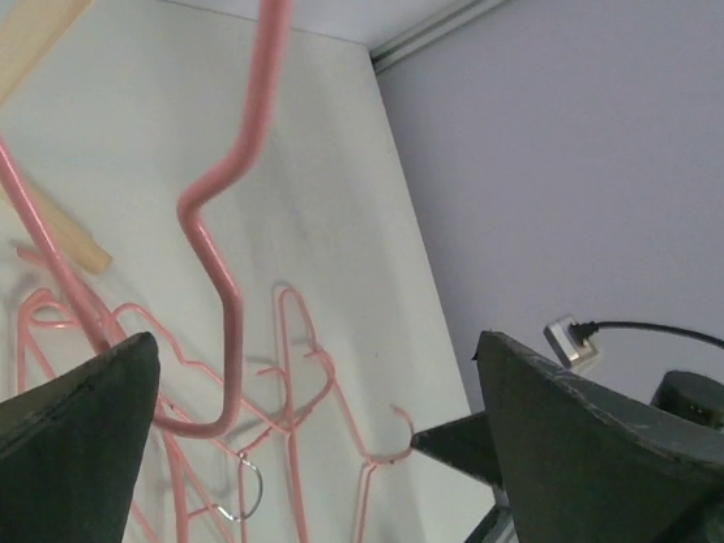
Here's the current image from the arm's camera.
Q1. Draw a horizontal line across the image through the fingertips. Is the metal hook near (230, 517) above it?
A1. no

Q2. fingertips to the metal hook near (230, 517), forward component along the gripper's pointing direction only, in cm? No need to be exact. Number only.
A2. 7

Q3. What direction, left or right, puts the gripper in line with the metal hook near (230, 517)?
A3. left

